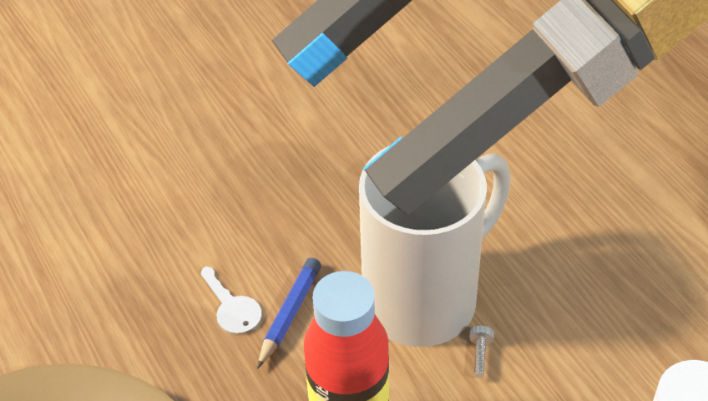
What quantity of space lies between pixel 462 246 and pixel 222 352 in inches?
6.61

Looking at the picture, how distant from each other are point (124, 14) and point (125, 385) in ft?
1.161

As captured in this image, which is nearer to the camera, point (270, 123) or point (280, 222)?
point (280, 222)

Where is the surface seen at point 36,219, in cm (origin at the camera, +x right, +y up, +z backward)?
(-21.3, -1.3, -78.2)

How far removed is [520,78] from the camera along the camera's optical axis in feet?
1.121

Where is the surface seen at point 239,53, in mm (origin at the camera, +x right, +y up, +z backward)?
(-87, 112, -885)

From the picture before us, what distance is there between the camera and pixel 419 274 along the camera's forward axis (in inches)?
25.72

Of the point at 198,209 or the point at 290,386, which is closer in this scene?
the point at 290,386

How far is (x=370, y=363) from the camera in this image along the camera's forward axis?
58.4 centimetres

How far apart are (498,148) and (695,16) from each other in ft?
1.546

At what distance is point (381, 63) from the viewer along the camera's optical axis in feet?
2.865

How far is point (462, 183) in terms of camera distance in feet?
2.231

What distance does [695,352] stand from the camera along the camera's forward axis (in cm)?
70.1

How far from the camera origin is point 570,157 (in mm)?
807

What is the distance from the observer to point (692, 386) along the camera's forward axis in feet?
1.376

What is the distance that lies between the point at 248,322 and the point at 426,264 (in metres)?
0.135

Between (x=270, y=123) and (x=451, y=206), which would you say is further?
(x=270, y=123)

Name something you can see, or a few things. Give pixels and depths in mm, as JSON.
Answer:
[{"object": "key", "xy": [233, 307], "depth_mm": 727}, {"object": "bolt", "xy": [481, 341], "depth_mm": 698}]
